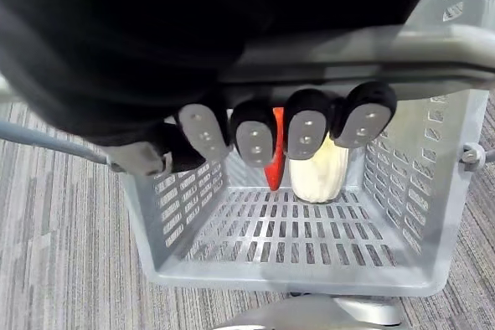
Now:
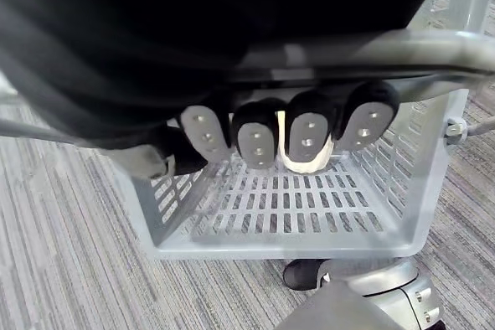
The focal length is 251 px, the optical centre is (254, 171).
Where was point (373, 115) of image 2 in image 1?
on the gripper
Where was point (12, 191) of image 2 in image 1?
hidden
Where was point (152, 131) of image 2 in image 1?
on the gripper
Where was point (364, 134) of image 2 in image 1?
on the gripper
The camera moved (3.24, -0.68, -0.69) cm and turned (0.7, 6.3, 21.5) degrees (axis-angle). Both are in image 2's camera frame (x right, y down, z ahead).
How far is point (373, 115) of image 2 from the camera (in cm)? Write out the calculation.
Same point in image 1: it moves with the camera, so can't triangulate
Depth by eye ≈ 7.6 cm
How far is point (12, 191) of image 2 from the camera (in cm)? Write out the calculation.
Same point in image 1: hidden, so can't triangulate
Depth by eye ≈ 75.9 cm
